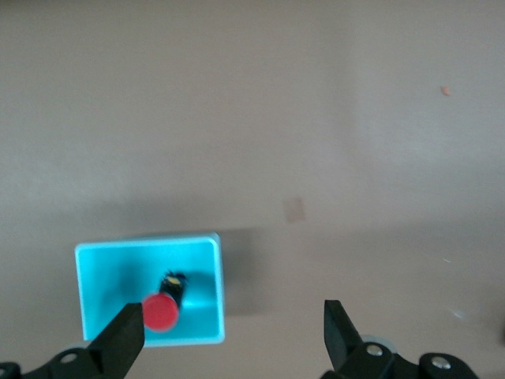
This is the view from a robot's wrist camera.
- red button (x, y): [162, 310]
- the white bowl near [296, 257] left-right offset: Not found.
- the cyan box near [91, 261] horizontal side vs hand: Left.
